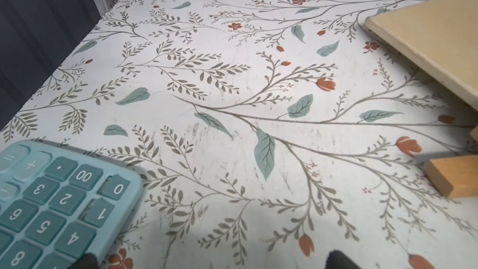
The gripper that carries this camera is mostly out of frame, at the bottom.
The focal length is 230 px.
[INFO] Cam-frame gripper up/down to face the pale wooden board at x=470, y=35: up
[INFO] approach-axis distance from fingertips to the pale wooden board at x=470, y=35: 135 millimeters
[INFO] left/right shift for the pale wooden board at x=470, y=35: right by 207 millimeters
